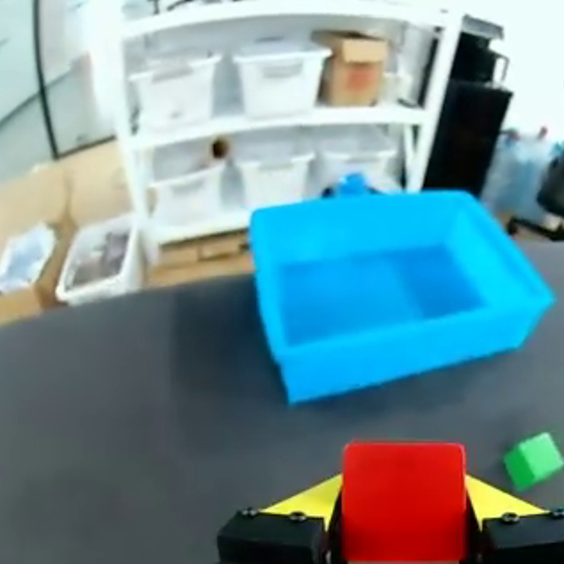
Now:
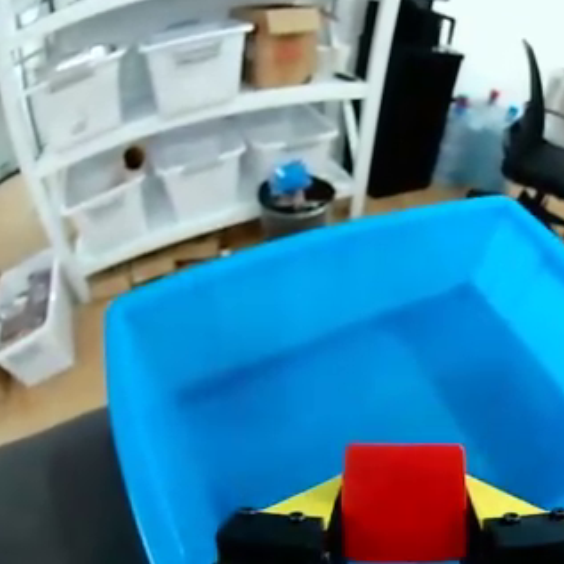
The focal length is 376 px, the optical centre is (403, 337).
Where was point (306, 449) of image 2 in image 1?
[335, 299]
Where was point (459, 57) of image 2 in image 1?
[509, 94]
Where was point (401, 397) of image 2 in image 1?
[391, 288]
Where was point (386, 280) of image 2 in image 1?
[393, 229]
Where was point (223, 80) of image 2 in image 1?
[302, 95]
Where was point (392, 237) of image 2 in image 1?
[396, 205]
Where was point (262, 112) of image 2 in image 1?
[332, 126]
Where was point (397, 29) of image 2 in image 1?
[455, 64]
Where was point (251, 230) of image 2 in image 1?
hidden
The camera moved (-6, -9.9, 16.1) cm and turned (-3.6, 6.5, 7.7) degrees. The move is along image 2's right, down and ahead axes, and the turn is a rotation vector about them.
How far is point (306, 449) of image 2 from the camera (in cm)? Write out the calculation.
Match in image 1: (335, 299)
Lens distortion: too large to triangulate
Depth by eye ≈ 17.1 cm
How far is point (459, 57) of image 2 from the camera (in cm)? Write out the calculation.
Match in image 1: (509, 94)
Lens distortion: too large to triangulate
Depth by eye ≈ 115.8 cm
